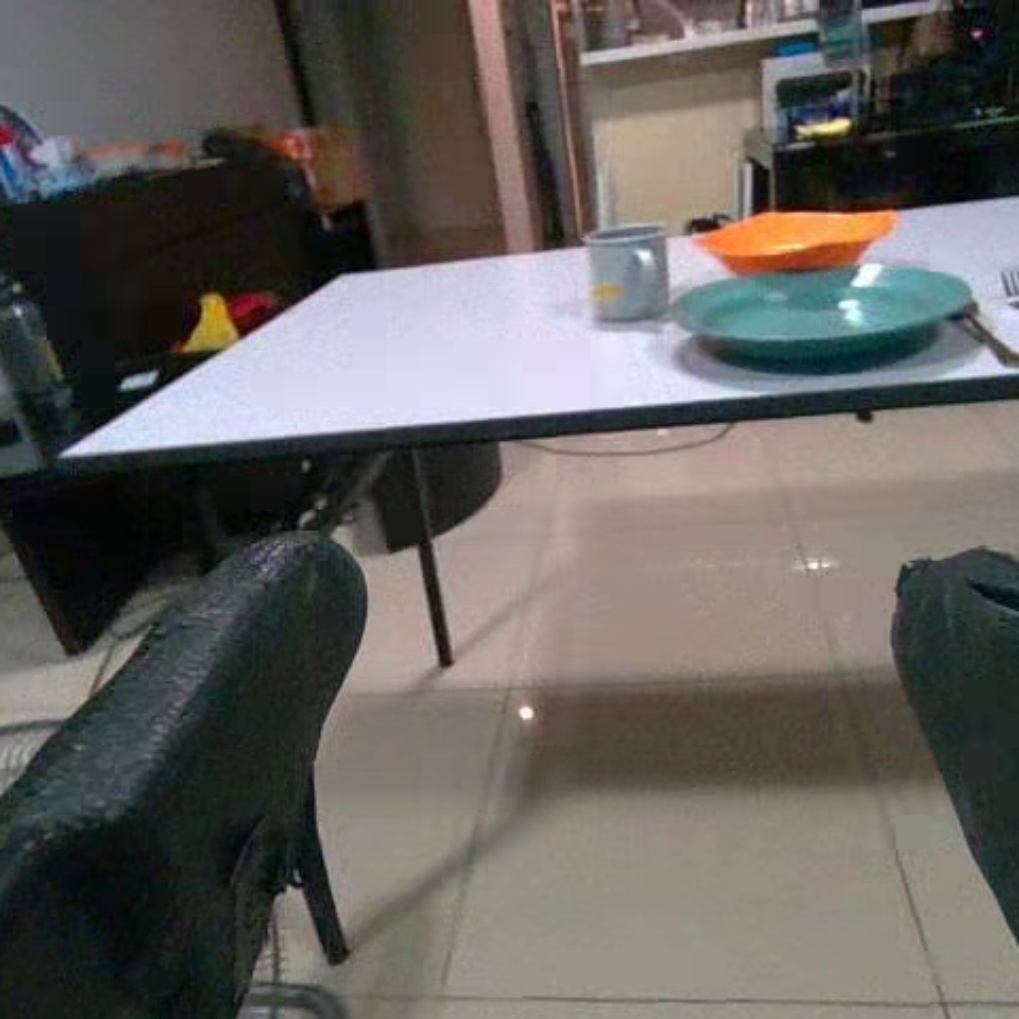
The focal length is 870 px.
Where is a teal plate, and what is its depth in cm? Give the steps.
Position in the image: (837, 313)
Edge pixels: (683, 327), (971, 300)
Size in pixels = sqrt((971 - 683)**2 + (327 - 300)**2) = 289 px
Real size ~ 21.5 cm
Distance = focal length * real size / size in pixels = 870 * 21.5 / 289 = 64.7 cm
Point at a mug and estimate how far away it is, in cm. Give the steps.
Position in the image: (629, 255)
Edge pixels: (591, 275), (667, 270)
Size in pixels = sqrt((667 - 591)**2 + (275 - 270)**2) = 76 px
Real size ~ 7.4 cm
Distance = focal length * real size / size in pixels = 870 * 7.4 / 76 = 84.7 cm
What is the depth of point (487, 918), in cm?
102.9
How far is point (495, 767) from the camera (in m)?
1.236
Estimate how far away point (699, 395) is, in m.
0.645
